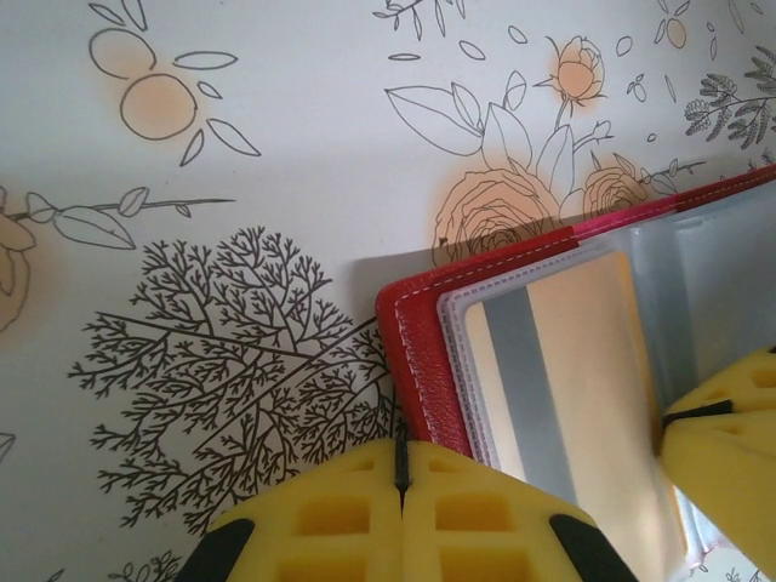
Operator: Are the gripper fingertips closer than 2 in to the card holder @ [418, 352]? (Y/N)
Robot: Y
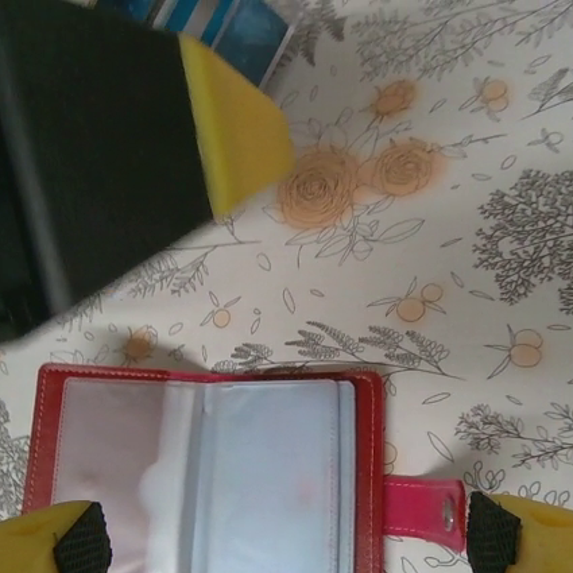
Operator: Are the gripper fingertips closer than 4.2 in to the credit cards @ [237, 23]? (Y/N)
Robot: N
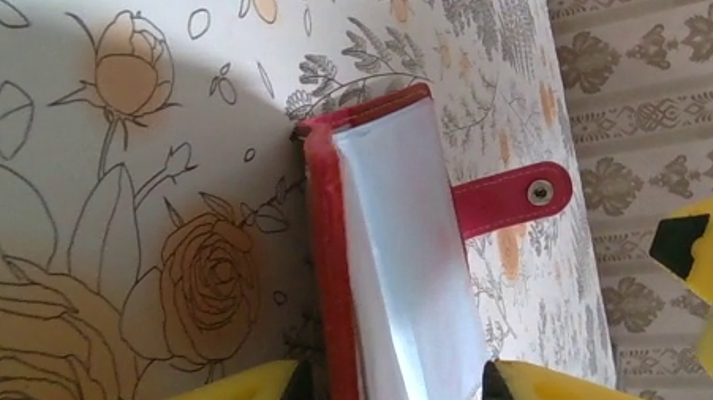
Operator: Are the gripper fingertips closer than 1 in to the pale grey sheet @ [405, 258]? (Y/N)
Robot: N
